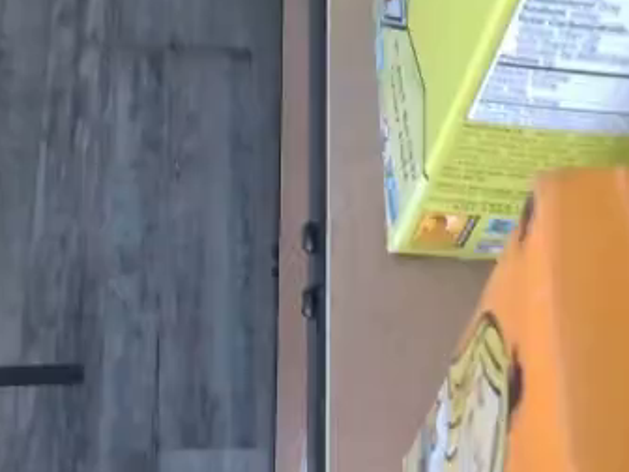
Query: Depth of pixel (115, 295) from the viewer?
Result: 109.2 centimeters.
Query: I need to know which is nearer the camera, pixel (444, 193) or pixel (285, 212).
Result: Pixel (444, 193).
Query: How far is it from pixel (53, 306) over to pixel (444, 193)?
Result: 86.5 centimeters.
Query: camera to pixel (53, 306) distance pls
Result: 108.5 centimeters.
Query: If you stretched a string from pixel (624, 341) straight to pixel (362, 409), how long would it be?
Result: 16.1 centimeters.
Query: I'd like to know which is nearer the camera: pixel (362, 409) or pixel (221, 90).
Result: Pixel (362, 409).
